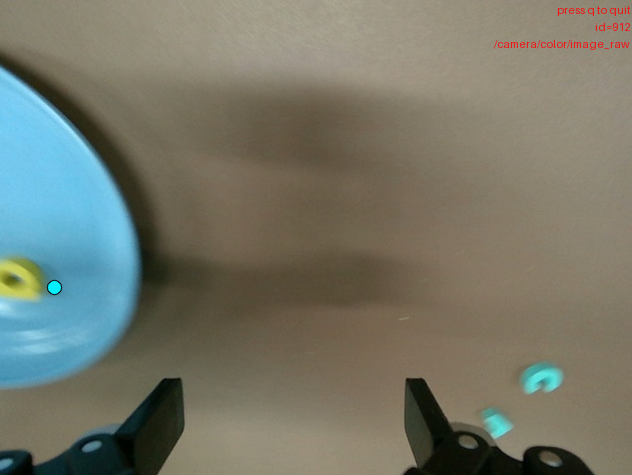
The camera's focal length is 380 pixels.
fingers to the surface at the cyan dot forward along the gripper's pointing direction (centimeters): 6.6
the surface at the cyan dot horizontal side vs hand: left
